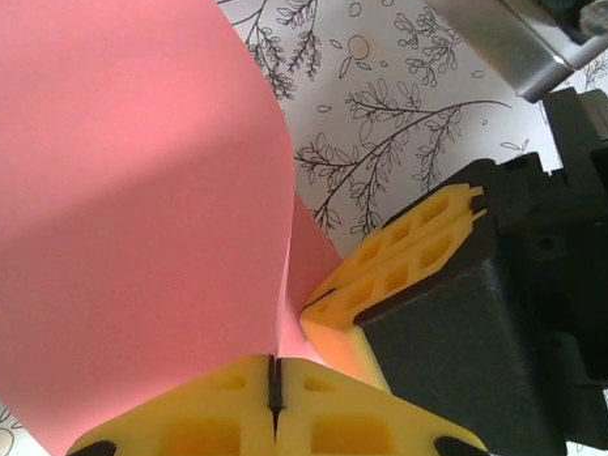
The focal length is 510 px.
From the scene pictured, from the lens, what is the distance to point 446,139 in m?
0.198

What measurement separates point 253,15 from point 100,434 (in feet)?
0.435

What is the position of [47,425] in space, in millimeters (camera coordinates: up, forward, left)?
(-50, 125, 64)

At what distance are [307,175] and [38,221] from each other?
0.268 feet

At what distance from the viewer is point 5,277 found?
4.75 inches

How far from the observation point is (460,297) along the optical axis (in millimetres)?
108

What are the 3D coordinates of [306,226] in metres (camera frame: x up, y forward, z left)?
(0.001, 0.165, -0.001)

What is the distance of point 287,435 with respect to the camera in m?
0.066

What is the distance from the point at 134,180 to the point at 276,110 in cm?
5.1

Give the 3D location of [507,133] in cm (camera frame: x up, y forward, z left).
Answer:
(3.9, 21.5, -8.4)

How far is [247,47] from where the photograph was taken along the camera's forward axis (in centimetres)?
15.6

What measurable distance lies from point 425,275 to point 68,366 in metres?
0.091

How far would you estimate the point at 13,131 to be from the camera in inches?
4.80

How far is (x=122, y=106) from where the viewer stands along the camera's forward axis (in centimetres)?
13.6

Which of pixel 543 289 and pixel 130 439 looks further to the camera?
pixel 543 289

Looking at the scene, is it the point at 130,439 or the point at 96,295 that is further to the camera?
the point at 96,295

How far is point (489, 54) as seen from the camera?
8.9 centimetres

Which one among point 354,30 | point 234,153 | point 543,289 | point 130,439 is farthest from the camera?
point 354,30

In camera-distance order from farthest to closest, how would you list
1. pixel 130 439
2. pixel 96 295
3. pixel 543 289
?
pixel 96 295 → pixel 543 289 → pixel 130 439

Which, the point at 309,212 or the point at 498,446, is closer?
the point at 498,446

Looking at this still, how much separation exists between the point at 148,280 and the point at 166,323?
13 millimetres

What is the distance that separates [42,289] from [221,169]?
0.059m

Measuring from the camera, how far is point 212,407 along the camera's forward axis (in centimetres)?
7.3
